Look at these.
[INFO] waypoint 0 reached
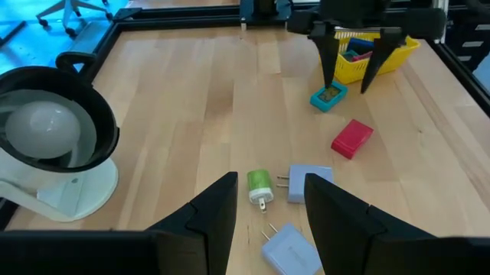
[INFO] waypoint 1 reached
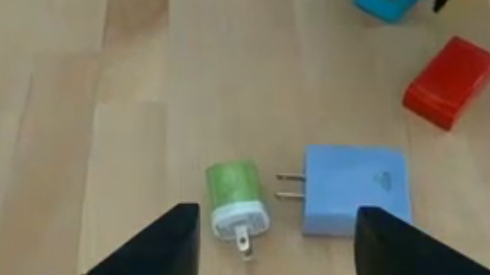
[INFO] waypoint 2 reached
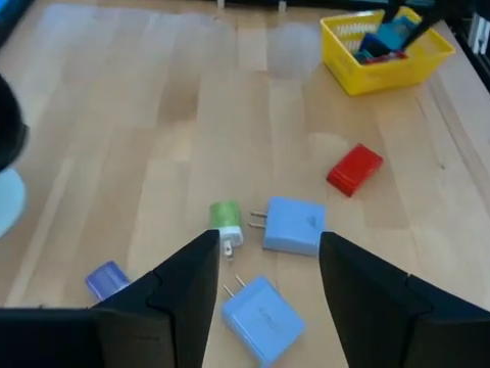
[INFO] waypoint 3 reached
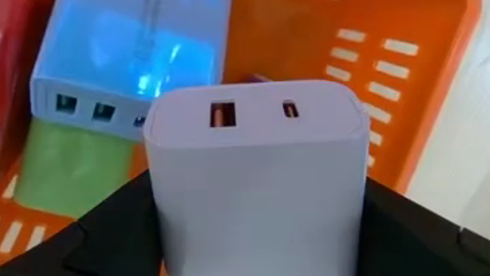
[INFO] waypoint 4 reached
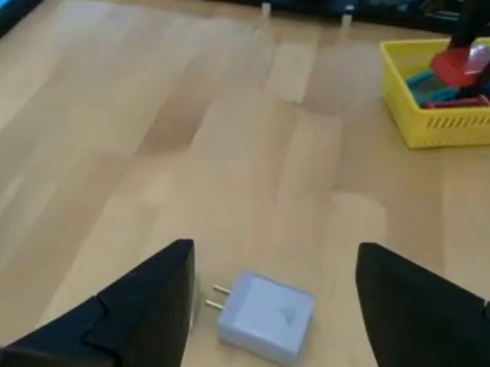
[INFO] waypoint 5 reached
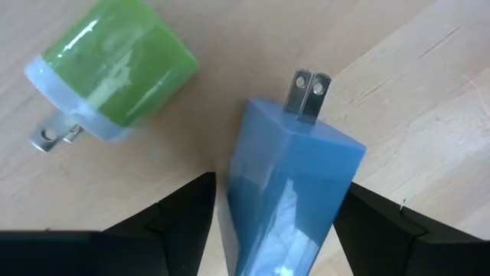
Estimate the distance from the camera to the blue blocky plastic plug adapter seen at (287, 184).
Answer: 6.9 centimetres
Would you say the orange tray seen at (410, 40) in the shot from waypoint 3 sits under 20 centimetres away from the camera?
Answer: yes
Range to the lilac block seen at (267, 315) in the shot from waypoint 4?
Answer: 30.0 centimetres
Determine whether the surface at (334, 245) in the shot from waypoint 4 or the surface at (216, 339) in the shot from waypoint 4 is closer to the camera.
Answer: the surface at (216, 339) in the shot from waypoint 4
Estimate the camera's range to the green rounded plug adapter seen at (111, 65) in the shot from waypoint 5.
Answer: 6.0 centimetres
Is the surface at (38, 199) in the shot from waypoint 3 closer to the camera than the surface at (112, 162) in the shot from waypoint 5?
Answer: no
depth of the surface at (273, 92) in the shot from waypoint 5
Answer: 10.3 centimetres
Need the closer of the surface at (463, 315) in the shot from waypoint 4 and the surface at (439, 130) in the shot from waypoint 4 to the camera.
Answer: the surface at (463, 315) in the shot from waypoint 4
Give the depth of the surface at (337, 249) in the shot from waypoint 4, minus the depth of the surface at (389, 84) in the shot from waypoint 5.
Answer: 25.3 centimetres
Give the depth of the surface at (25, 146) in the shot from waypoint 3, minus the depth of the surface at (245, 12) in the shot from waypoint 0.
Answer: -48.8 centimetres
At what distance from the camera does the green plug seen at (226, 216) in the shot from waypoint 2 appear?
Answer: 30.3 centimetres
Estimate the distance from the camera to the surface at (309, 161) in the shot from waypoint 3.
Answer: 7.6 centimetres
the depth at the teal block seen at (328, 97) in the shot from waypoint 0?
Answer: 42.6 centimetres
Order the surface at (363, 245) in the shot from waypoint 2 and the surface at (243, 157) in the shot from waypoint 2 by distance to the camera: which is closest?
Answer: the surface at (363, 245) in the shot from waypoint 2
